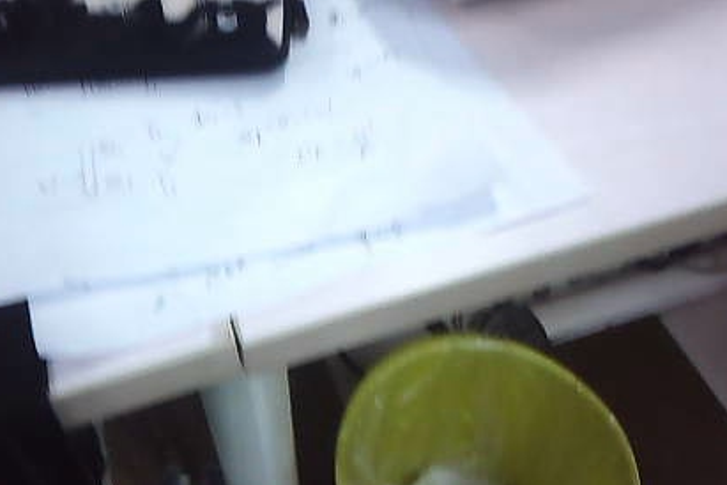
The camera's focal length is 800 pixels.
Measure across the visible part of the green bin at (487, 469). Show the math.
Physical span ≈ 26.2 cm
Opposite edges: (335, 462), (635, 462)
Span in pixels = 635 − 335 = 300 px
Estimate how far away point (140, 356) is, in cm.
27.0
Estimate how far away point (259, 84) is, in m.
0.359
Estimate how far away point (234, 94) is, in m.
0.356
